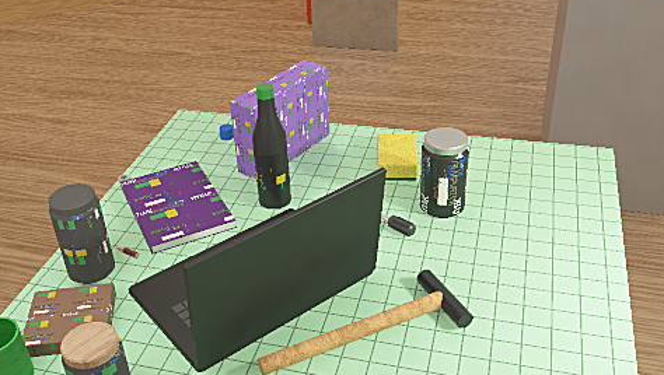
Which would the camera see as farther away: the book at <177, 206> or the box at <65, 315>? The book is further.
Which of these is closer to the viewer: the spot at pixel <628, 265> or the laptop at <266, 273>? Looks like the laptop at <266, 273>.
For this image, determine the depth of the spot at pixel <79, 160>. The depth is 2.77 m.
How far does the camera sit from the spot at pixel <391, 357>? I'd say 1.03 m.
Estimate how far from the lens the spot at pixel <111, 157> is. I'd estimate 2.78 m.
